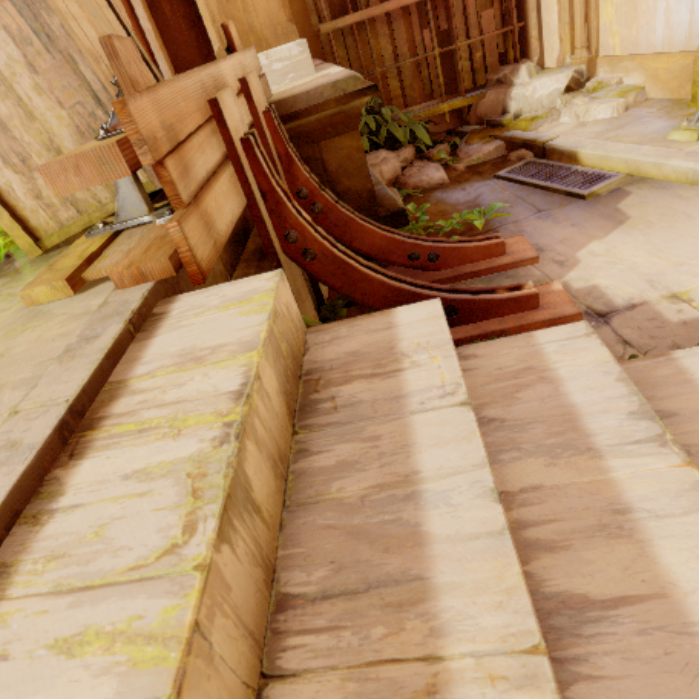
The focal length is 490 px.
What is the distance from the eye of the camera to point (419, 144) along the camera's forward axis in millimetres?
5315

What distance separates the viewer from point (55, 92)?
1.99 meters

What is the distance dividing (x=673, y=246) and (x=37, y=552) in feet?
11.3

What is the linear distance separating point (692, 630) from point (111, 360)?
1.43 m

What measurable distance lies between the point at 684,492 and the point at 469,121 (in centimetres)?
565

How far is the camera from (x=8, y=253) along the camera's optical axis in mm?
2621

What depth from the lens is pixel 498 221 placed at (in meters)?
3.91

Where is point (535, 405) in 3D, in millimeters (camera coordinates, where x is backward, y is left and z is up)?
(-1485, -545, -156)

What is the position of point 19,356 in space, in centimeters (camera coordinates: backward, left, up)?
(-148, 102, -2)

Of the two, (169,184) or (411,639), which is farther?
(169,184)

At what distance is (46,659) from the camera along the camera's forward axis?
735 millimetres

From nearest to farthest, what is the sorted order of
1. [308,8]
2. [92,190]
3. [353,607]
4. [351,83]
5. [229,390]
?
[353,607], [229,390], [92,190], [351,83], [308,8]

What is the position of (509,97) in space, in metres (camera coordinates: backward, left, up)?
(-5.36, -1.79, 2.86)

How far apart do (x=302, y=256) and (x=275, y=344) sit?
134cm

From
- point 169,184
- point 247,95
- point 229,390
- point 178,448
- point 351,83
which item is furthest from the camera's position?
point 351,83

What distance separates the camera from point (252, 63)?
3008 millimetres

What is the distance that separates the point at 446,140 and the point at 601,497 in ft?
17.6

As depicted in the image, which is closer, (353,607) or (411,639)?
(411,639)

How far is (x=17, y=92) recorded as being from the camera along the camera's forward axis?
6.47ft

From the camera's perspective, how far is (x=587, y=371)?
153 centimetres

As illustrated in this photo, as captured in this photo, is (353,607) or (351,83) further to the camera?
(351,83)

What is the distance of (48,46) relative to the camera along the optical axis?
74.3 inches

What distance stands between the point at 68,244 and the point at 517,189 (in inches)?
141
